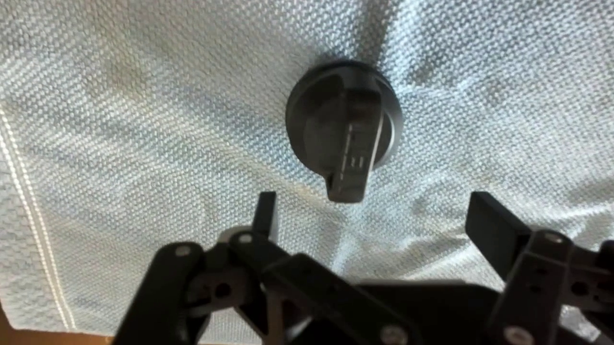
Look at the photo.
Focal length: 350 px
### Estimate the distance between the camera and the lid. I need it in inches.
About 7.7 inches

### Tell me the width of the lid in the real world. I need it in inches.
About 2.9 inches

